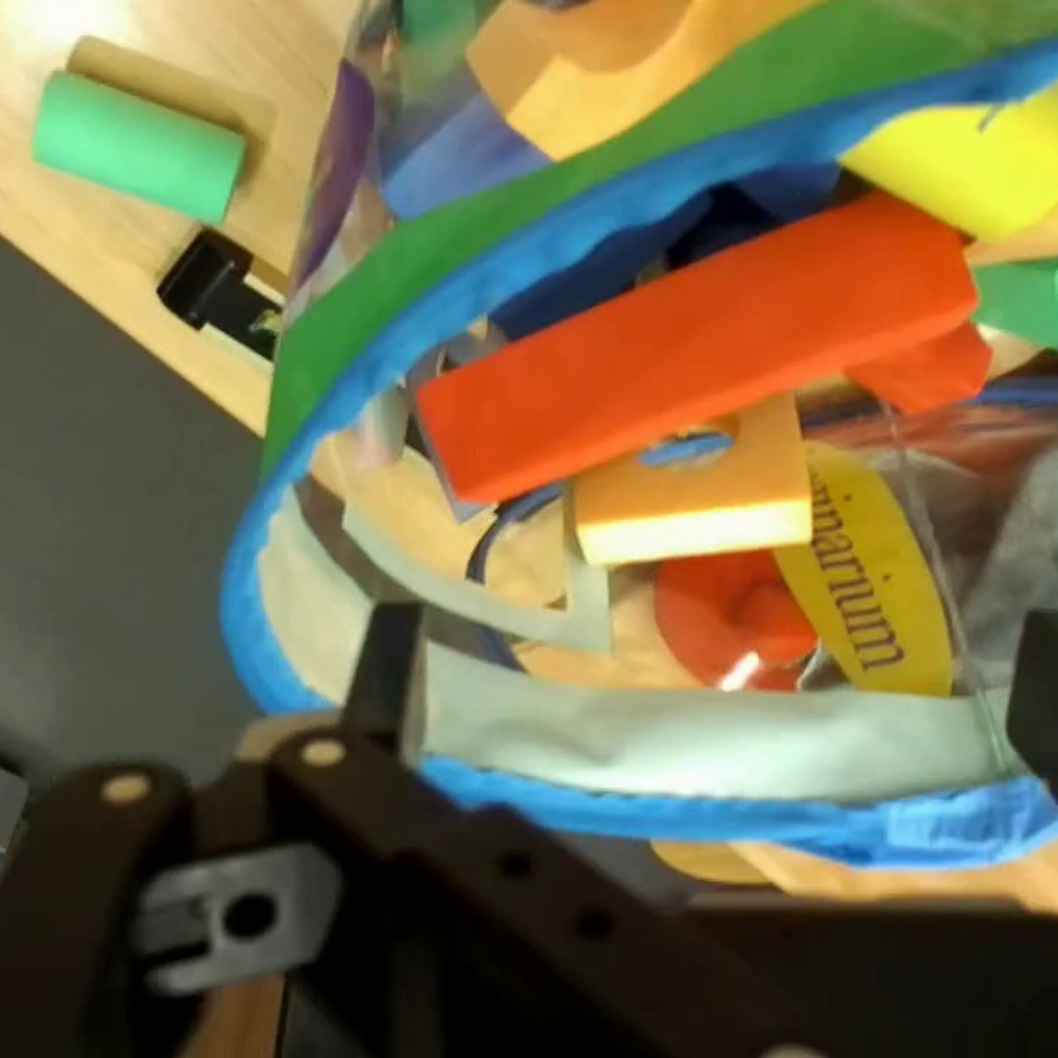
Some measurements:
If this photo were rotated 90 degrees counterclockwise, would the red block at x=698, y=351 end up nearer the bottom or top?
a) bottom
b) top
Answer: b
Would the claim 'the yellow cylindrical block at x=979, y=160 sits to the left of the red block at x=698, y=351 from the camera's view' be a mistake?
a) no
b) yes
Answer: b
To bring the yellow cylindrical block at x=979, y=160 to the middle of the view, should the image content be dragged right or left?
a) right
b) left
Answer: b
